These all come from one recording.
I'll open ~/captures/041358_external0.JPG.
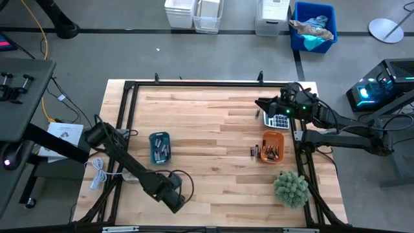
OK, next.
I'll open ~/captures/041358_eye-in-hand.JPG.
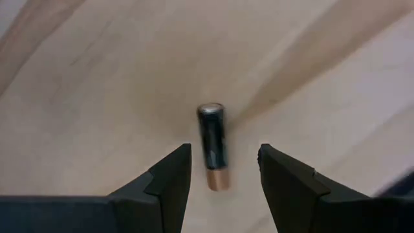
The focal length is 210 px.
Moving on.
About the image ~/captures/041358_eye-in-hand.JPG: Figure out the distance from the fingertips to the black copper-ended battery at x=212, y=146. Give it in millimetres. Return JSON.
{"value_mm": 14}
